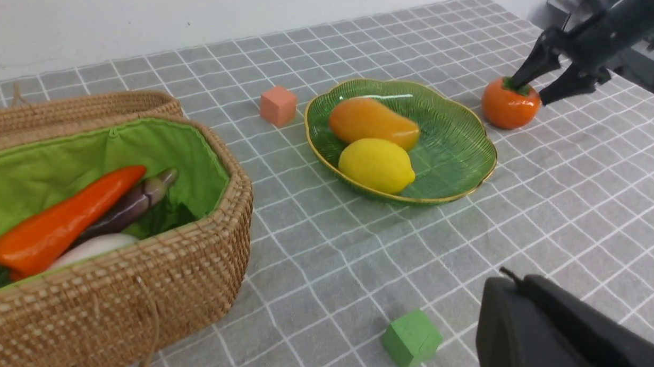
**depth from camera for the spot at pixel (304, 288)
Measure in millimeters. Leave out the unit.**
471

**The spot at pixel (634, 277) — depth? Measure in millimeters. Leave out the unit.**
545

**What's the distance from my viewpoint to the spot at pixel (66, 279)? Measure in millimeters. Leave out the unit.**
312

**farther from camera: the spot at pixel (317, 22) than the spot at pixel (475, 305)? Reply YES or NO.**
YES.

**What's the range from the camera to the spot at pixel (549, 195)? Measure in millimeters. Leave out the unit.**
636

